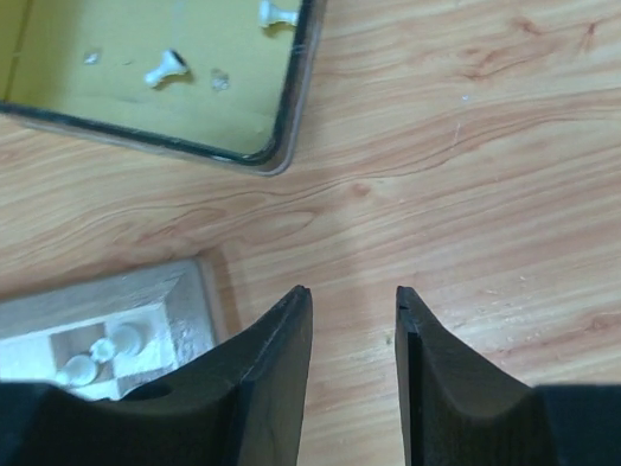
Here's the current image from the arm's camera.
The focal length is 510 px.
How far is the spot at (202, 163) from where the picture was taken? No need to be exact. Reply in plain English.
The distance from the camera to the spot at (202, 163) comes out to 0.31 metres.

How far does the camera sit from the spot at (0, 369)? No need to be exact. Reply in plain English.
The image puts the spot at (0, 369) at a depth of 0.29 metres.

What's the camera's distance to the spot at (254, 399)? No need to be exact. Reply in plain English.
Measured from the camera, the spot at (254, 399) is 0.08 metres away.

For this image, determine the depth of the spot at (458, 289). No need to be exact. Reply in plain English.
As far as I can tell, the spot at (458, 289) is 0.29 metres from the camera.

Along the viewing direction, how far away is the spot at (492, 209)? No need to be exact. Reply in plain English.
Seen from the camera, the spot at (492, 209) lies at a depth of 0.29 metres.

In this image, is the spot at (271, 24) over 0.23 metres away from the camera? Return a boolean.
true

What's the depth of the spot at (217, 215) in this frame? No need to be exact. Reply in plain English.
Measured from the camera, the spot at (217, 215) is 0.31 metres away.

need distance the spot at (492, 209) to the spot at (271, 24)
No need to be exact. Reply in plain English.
The spot at (492, 209) and the spot at (271, 24) sit about 0.17 metres from each other.

